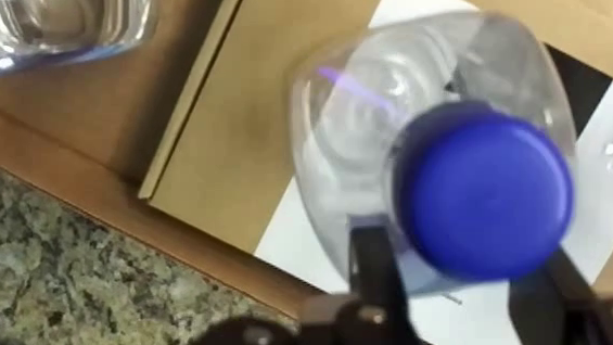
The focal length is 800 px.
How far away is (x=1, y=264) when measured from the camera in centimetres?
37.1

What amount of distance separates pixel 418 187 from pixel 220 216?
7.14 inches

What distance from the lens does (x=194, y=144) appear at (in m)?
0.323

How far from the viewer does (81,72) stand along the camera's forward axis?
13.66 inches

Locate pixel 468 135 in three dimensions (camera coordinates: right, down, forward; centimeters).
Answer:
(3.2, -0.7, 15.6)

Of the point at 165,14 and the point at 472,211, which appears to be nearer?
the point at 472,211

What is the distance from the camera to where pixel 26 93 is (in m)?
0.350

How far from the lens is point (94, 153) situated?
0.354m

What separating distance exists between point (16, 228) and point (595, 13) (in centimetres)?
26.5

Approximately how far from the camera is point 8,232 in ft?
1.208

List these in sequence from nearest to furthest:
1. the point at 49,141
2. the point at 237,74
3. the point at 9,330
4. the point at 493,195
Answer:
the point at 493,195
the point at 237,74
the point at 49,141
the point at 9,330

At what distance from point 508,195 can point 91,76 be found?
239mm

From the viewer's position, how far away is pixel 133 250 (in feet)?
1.199

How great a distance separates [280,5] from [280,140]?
0.053 meters

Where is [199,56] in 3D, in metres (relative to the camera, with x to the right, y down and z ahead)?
(-0.042, -0.045, 0.316)

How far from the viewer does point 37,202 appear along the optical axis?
0.364 meters

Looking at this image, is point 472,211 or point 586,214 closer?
point 472,211
